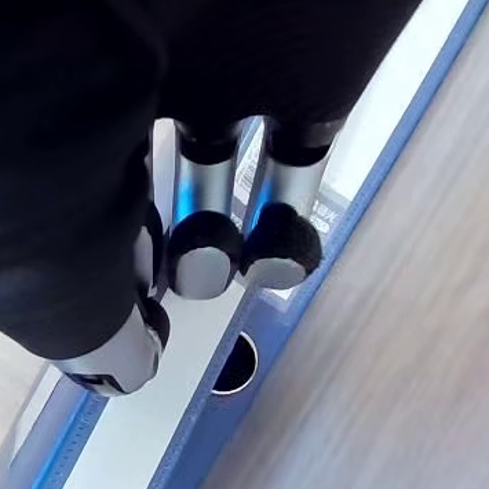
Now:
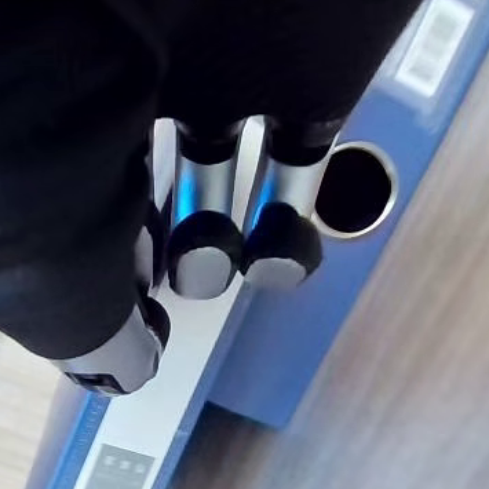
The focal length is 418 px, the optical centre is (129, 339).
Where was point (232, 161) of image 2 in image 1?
on the gripper
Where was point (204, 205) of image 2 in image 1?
on the gripper
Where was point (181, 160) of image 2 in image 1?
on the gripper
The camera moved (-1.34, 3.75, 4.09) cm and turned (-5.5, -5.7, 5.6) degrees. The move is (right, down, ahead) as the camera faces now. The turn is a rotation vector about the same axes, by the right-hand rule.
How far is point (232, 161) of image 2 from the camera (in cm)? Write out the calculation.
Same point in image 1: it moves with the camera, so can't triangulate
Depth: about 11.7 cm
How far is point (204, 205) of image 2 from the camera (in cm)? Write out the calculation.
Same point in image 1: it moves with the camera, so can't triangulate
Depth: about 12.3 cm
